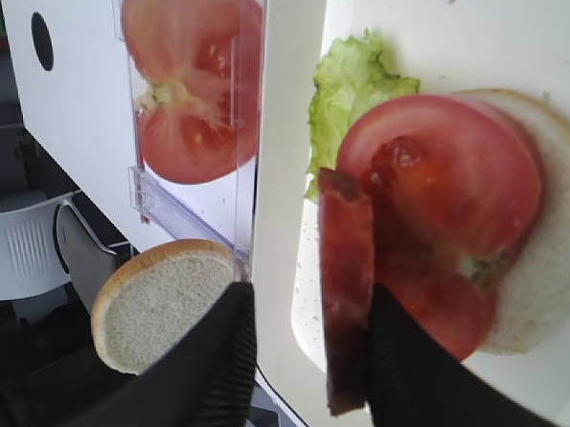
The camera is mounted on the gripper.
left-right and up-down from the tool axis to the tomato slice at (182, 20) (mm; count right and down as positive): [-51, -68]
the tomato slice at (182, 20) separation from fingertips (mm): 135
